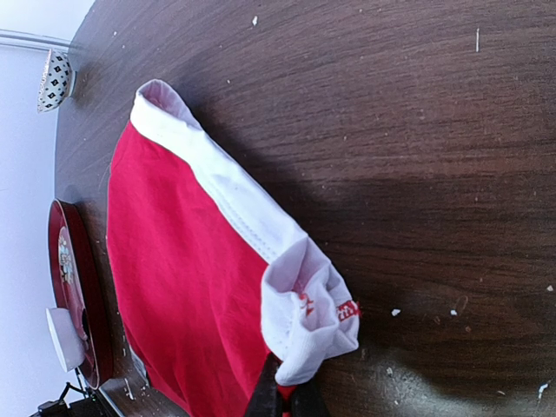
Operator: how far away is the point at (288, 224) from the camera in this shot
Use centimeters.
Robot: I'd estimate 11 centimeters.
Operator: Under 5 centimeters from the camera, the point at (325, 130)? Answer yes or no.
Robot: No.
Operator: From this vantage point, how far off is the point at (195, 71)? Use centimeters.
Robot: 17 centimeters.
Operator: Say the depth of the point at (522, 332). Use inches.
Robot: I'd say 3 inches.
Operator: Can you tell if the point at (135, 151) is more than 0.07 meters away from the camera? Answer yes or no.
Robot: Yes.
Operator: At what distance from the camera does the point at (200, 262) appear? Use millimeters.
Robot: I'd say 147 millimeters.
